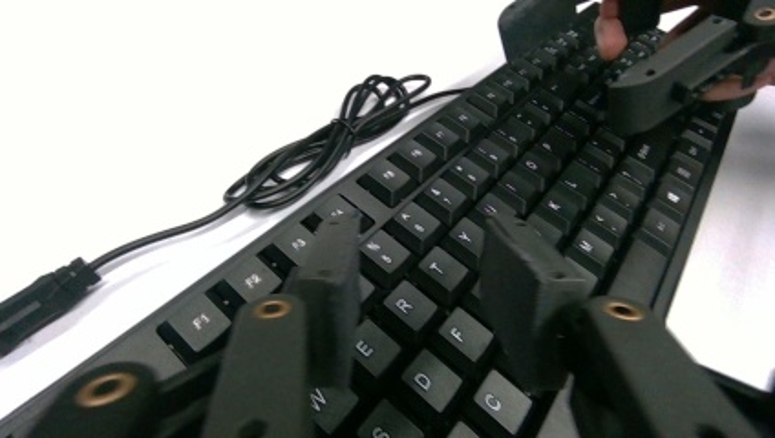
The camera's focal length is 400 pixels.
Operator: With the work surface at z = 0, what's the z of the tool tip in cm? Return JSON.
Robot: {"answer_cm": 4.4}
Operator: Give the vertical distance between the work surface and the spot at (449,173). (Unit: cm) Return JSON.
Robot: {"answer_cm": 1.9}
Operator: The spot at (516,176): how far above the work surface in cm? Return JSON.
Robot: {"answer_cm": 2.0}
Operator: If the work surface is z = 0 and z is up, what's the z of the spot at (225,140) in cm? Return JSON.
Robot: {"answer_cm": 0.0}
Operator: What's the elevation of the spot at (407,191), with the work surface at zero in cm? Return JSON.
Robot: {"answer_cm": 1.8}
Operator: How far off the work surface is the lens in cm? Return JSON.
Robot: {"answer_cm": 13.5}
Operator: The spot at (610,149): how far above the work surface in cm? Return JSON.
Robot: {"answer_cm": 1.8}
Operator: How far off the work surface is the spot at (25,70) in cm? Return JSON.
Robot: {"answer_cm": 0.0}
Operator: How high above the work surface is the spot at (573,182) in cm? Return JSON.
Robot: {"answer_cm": 1.9}
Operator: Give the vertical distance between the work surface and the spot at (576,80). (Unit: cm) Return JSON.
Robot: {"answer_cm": 2.0}
